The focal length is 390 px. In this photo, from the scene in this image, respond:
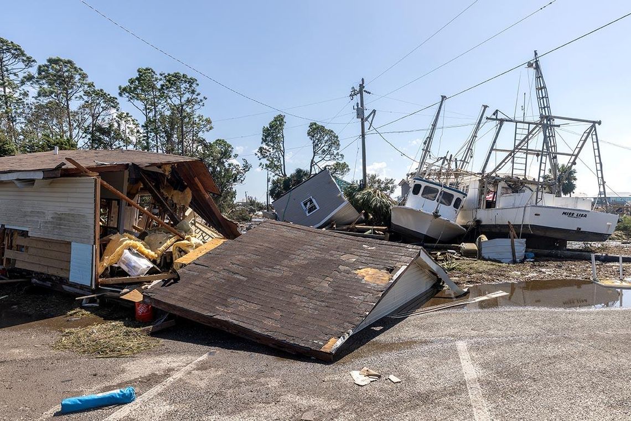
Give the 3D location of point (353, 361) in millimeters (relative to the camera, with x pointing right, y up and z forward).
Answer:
(571, -2271, 5918)

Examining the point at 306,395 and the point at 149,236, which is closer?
the point at 306,395

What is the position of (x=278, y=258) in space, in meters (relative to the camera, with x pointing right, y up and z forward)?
(-0.84, -1.10, 9.00)

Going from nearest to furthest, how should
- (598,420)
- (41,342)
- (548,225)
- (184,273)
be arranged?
(598,420)
(41,342)
(184,273)
(548,225)

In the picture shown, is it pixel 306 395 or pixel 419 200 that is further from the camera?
pixel 419 200

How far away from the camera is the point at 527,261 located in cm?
1684

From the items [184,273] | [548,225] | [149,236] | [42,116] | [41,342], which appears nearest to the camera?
[41,342]

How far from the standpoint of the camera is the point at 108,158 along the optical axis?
1072cm

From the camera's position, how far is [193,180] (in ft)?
42.4

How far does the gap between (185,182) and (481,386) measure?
10.7 meters

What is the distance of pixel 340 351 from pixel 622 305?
26.1ft

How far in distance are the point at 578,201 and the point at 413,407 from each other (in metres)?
20.6

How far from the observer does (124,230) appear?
1160cm

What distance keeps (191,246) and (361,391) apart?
6578mm

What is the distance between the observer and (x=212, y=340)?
694cm

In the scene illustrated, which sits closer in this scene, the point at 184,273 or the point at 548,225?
the point at 184,273

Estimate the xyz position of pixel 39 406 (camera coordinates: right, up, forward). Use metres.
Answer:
(-3.16, -2.24, 4.50)

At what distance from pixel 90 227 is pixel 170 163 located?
2.75 metres

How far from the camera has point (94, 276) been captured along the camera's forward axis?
880 centimetres

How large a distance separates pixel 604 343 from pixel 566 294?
5.67 meters

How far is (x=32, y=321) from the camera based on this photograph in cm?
819

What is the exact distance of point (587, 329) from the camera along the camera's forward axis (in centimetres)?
713

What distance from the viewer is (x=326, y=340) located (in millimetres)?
5934
